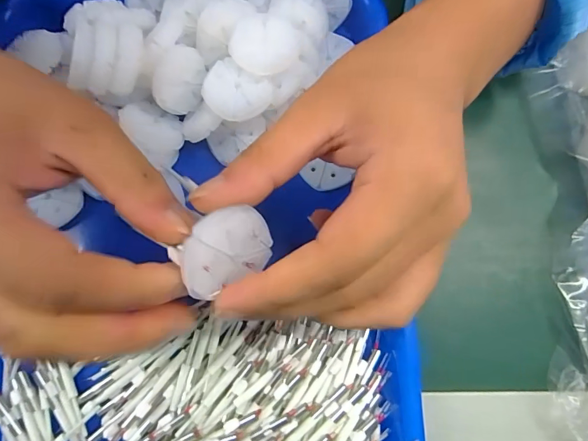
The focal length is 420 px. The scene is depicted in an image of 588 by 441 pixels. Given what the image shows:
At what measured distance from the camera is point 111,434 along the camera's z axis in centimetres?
22.4

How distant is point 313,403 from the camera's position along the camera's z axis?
219 millimetres

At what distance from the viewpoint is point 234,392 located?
217 mm

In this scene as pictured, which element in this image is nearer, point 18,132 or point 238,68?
point 18,132

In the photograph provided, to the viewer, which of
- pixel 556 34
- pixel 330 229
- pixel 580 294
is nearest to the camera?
pixel 330 229

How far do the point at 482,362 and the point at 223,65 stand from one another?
0.770ft

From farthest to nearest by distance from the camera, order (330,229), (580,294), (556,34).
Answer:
1. (580,294)
2. (556,34)
3. (330,229)

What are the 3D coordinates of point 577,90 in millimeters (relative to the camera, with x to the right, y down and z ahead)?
(175, -80, 258)

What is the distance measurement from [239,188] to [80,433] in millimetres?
175

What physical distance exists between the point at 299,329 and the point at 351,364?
0.03m

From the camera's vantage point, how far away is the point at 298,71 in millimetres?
240

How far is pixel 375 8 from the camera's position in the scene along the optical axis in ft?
0.85

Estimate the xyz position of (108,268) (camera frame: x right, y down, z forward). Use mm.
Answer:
(-63, 16, 141)

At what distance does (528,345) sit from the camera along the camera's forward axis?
247 millimetres

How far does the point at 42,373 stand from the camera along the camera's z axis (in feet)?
0.76

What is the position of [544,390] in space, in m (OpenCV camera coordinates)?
(0.138, 0.094, 0.231)

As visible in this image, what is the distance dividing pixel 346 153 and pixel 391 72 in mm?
39

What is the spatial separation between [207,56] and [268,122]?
5.2 cm

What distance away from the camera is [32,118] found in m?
0.15

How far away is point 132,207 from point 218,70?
0.12 metres

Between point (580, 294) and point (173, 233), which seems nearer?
point (173, 233)

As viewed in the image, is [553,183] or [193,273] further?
[553,183]

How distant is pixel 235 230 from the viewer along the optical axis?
6.00 inches
